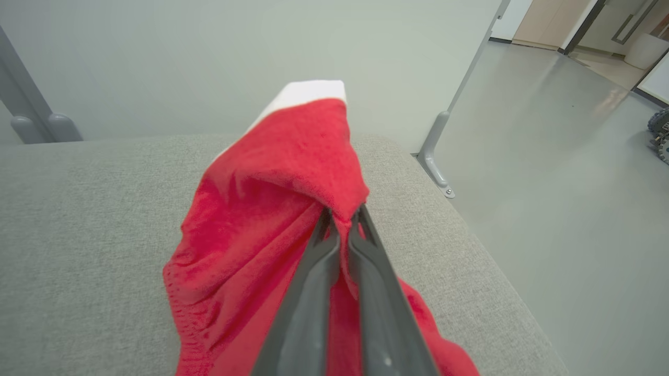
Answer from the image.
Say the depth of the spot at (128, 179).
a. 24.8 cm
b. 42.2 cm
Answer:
a
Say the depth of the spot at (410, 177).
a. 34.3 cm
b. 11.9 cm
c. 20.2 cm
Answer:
a
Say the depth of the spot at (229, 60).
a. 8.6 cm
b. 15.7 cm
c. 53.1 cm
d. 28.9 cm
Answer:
c
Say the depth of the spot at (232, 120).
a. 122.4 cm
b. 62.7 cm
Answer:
b
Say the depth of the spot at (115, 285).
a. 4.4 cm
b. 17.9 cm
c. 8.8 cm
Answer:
b
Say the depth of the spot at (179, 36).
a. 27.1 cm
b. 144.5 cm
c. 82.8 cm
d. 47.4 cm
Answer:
d
